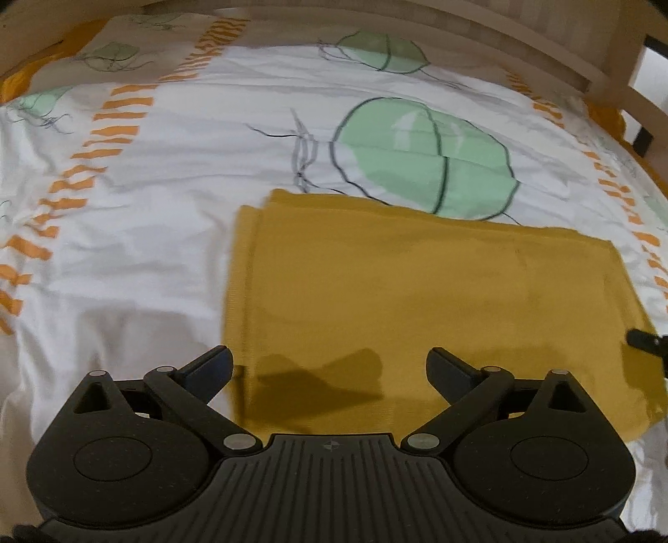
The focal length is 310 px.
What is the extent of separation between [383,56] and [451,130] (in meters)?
0.38

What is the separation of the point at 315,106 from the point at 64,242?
33.0 centimetres

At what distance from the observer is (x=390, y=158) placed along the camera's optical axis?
12.70 inches

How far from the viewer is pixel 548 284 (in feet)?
0.74

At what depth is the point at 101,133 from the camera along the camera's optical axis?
1.017 feet

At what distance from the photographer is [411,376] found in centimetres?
17.8

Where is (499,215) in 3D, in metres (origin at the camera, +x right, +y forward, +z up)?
(0.179, 0.288, 0.067)

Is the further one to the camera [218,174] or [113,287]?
[218,174]

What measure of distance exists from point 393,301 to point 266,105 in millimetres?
304

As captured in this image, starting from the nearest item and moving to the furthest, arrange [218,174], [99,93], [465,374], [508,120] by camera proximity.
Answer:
[465,374]
[218,174]
[99,93]
[508,120]

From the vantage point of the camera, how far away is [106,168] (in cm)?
27.3

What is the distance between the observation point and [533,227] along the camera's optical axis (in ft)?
0.89

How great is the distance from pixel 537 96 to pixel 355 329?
0.86 m

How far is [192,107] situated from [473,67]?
0.72 meters

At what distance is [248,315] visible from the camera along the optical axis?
191 millimetres

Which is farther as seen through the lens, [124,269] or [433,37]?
[433,37]

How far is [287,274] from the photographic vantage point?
21.4 centimetres

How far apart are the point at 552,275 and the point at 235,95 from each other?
0.42 metres

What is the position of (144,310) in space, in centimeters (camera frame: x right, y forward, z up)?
(-12.8, 18.6, -2.1)

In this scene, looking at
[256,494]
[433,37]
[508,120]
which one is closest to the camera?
[256,494]

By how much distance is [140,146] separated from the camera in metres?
0.30

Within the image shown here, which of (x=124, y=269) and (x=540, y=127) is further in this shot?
(x=540, y=127)

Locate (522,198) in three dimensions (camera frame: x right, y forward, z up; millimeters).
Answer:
(228, 307, 95)
